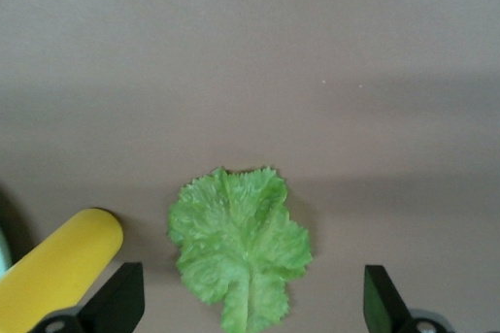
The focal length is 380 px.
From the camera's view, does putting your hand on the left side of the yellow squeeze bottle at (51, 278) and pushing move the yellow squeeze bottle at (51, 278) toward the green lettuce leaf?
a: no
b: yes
b
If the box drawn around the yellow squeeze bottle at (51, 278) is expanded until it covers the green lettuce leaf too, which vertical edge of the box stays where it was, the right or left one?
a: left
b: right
a
